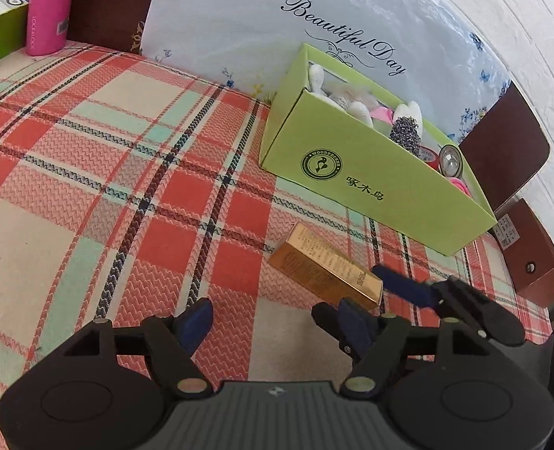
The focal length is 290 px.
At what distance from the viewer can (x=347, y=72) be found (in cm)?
31.0

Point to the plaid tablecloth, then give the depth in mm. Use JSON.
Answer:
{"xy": [88, 165], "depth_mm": 174}

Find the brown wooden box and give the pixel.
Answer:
(532, 257)

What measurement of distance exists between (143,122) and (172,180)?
73 millimetres

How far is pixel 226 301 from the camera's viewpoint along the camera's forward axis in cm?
17.1

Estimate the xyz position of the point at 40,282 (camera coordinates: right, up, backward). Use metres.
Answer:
(-0.136, -0.032, -0.119)

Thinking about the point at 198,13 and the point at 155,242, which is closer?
the point at 155,242

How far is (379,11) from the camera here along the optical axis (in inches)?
9.75

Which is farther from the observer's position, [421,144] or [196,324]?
[421,144]

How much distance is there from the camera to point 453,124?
1.133 ft

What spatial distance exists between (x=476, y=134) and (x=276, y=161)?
34.7 centimetres

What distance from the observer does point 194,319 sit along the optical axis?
115 mm

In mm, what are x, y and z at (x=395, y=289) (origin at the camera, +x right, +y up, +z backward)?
(94, -51, -208)

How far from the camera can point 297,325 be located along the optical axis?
183mm

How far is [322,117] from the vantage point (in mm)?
205

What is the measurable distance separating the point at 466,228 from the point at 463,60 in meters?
0.23

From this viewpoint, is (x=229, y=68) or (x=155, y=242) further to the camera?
(x=229, y=68)

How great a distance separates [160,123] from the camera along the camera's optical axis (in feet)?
0.76

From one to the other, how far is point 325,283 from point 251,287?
0.05m

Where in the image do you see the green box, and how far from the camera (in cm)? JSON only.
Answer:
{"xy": [374, 181], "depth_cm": 25.0}
